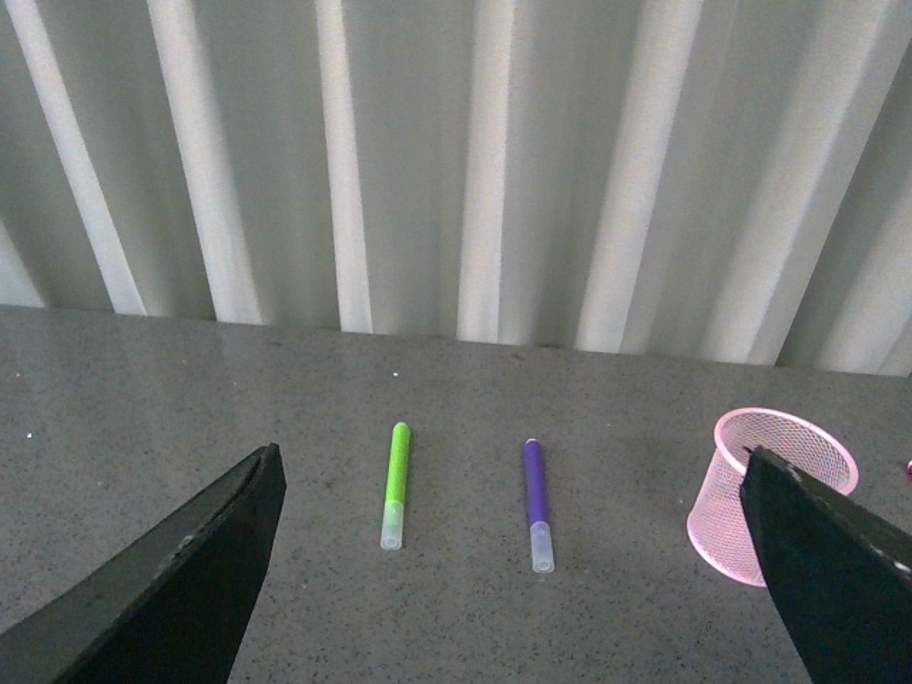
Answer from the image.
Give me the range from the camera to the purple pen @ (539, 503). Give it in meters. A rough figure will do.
0.46 metres.
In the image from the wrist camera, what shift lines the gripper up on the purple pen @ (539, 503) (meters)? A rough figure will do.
Right: 0.06 metres, then down: 0.27 metres.
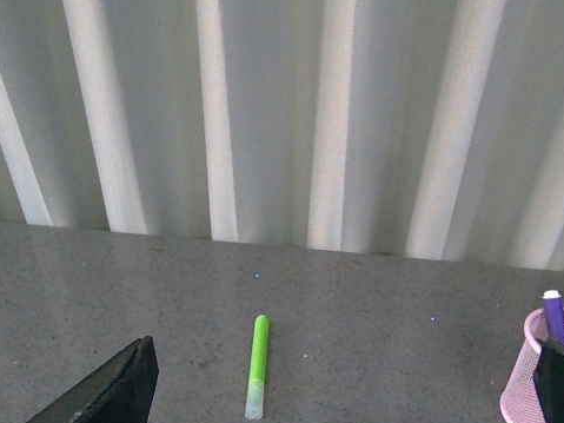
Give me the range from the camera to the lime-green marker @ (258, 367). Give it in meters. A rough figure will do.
0.47 metres.
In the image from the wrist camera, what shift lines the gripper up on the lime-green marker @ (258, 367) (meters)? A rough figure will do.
Left: 0.05 metres, then down: 0.26 metres.
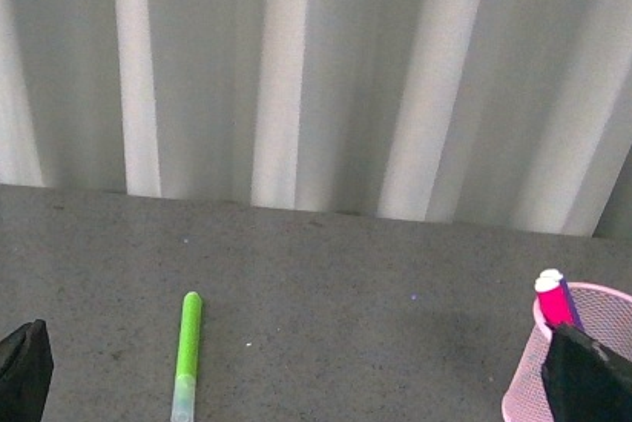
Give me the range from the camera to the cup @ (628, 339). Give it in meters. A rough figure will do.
0.41 metres.
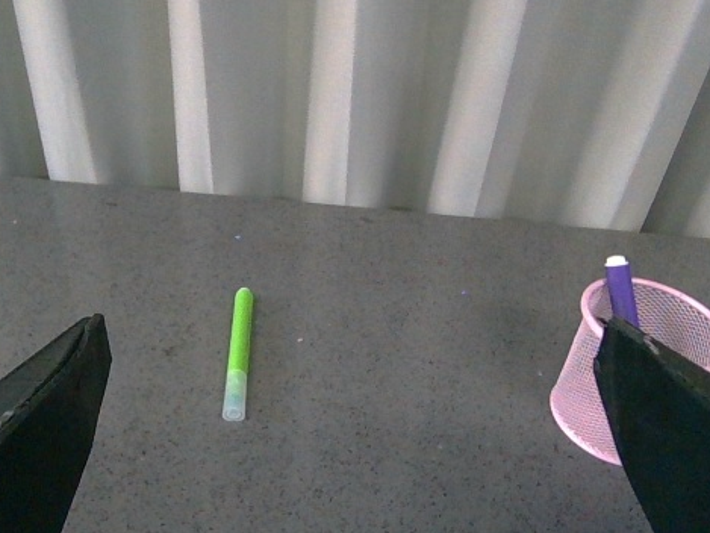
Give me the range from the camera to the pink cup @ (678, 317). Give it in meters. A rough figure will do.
0.41 metres.
